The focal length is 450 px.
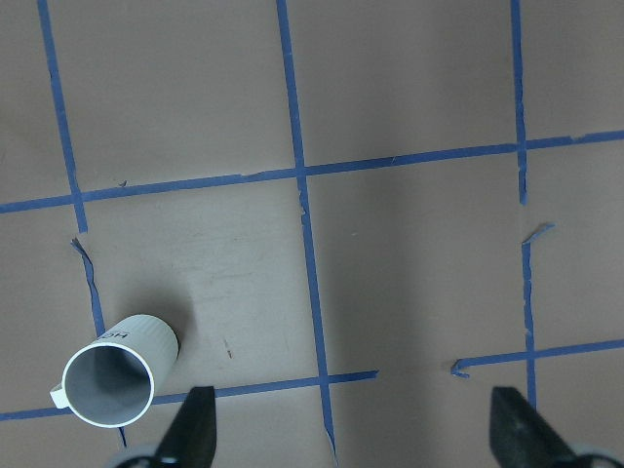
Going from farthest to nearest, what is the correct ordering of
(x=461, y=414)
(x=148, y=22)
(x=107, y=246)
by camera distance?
1. (x=461, y=414)
2. (x=107, y=246)
3. (x=148, y=22)

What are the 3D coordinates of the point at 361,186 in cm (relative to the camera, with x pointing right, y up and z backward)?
(5.0, 5.3, -48.5)

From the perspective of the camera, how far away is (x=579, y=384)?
525mm

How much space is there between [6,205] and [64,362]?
0.595ft

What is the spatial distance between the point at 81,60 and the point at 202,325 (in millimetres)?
301

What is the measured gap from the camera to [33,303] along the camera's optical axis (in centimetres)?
49.2

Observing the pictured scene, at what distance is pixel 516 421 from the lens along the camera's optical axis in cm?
12.6

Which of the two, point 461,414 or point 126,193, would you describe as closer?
point 126,193

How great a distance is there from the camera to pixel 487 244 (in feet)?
1.63

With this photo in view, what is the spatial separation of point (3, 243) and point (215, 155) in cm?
24.6

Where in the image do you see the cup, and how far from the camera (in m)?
(144, 353), 0.415 m

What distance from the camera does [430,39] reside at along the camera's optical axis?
0.47m

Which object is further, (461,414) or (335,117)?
(461,414)

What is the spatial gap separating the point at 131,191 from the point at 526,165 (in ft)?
1.39

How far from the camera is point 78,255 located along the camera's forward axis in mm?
485

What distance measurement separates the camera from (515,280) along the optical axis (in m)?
0.51

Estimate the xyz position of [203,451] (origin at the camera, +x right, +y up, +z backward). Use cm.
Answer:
(-3.2, -6.3, -13.1)

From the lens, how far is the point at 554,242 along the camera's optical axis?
500 mm
